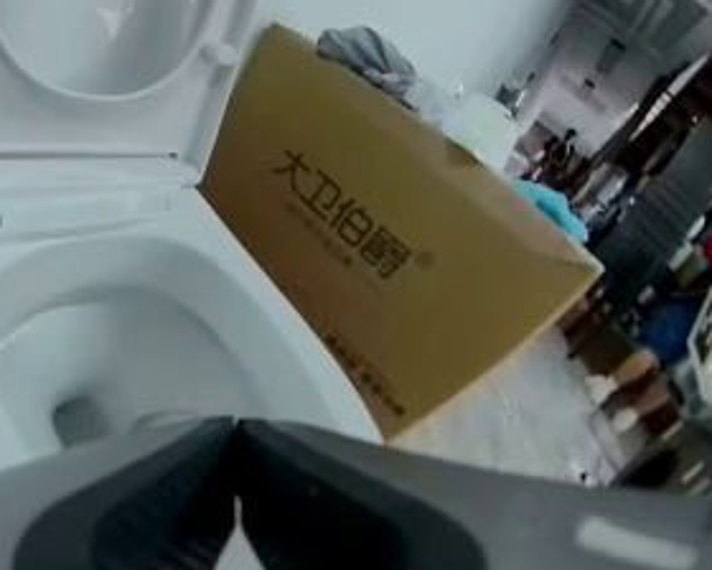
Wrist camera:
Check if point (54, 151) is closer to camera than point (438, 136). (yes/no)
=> Yes
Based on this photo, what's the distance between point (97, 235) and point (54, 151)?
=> 9.6 cm
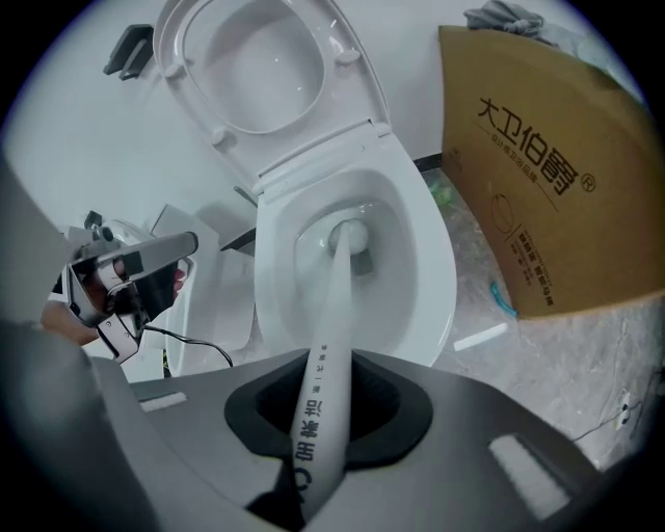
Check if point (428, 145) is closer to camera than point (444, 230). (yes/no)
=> No
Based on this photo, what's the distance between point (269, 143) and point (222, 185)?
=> 52.4 cm
